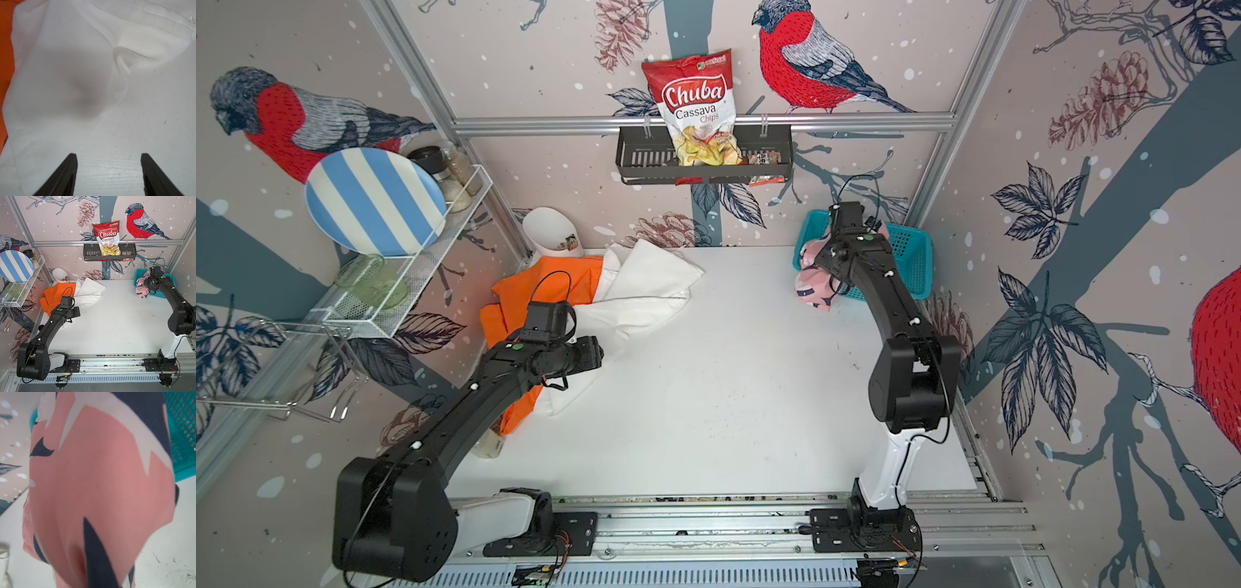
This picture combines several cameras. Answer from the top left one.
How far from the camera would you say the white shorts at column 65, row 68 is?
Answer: 15 centimetres.
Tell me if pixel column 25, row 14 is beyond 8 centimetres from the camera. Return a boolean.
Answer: True
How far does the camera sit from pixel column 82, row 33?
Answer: 15 centimetres.
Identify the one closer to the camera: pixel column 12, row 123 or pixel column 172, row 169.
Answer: Pixel column 12, row 123.
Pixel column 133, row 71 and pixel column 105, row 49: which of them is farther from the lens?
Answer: Pixel column 133, row 71.
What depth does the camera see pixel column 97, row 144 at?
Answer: 20 centimetres.
